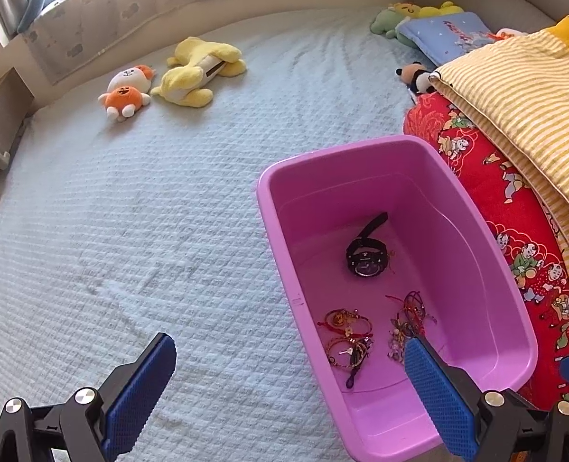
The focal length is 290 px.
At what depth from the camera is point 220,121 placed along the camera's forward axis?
25.73 inches

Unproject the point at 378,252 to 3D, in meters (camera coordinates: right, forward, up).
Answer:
(0.149, 0.443, -0.033)

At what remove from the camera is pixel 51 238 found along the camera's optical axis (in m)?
0.538

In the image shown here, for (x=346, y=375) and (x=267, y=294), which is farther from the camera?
(x=267, y=294)

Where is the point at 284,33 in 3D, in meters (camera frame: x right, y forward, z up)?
(-0.006, 0.858, 0.699)

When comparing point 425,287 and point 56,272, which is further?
point 56,272

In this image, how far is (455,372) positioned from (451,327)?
38.6cm

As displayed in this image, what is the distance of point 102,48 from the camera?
0.796m

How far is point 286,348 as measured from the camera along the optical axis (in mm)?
421

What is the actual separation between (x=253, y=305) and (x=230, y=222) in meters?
0.159

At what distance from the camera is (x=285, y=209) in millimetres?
401

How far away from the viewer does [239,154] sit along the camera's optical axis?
600mm

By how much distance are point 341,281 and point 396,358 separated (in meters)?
0.155

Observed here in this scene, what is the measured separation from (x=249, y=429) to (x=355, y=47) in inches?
41.17

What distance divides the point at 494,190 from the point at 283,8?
3.576ft

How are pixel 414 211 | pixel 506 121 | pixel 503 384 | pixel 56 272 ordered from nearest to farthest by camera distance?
pixel 503 384, pixel 506 121, pixel 414 211, pixel 56 272

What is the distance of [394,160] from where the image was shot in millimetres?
390

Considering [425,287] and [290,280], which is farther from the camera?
[425,287]

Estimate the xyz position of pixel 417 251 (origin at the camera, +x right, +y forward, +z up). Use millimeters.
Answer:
(223, 453, -31)

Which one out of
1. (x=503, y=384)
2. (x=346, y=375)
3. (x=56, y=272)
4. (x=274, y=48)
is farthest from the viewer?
(x=274, y=48)

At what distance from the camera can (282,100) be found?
0.678 metres

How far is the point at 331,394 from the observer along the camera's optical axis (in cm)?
22.7

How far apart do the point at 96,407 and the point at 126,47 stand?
123.5 centimetres
